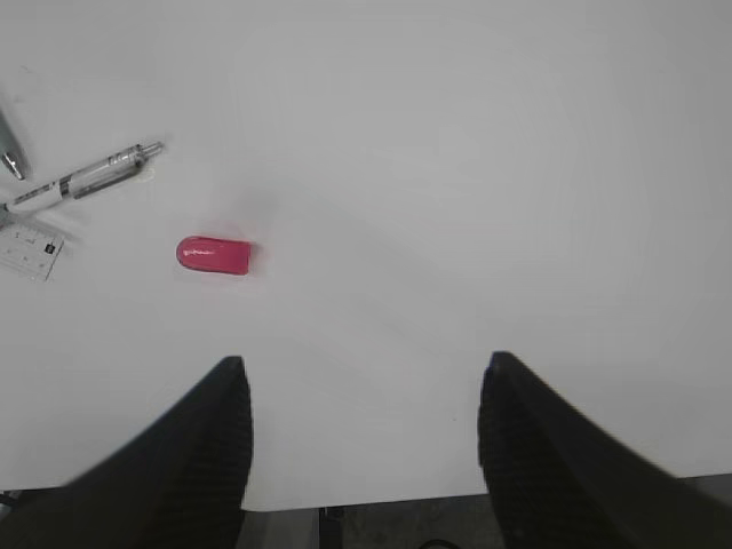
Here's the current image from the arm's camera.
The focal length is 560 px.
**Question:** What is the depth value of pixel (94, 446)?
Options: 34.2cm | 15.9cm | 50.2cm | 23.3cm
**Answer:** 34.2cm

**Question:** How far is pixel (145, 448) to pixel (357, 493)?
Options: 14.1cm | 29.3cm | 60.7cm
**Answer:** 29.3cm

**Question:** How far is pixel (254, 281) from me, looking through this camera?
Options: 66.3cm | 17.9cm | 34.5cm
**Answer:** 34.5cm

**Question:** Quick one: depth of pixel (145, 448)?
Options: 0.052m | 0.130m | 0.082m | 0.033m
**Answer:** 0.082m

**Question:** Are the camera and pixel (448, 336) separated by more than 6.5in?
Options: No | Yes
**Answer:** Yes

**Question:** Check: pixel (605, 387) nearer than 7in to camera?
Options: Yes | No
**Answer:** No

